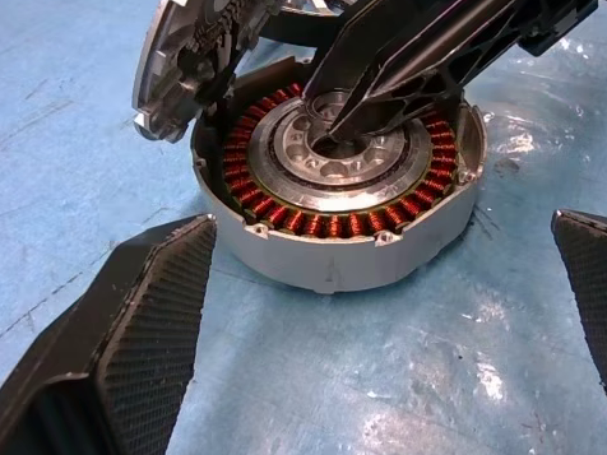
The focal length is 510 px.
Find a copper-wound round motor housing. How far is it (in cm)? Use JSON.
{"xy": [339, 237], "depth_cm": 13.9}
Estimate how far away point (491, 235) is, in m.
0.171
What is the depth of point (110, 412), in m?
0.061
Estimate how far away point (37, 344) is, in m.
0.063
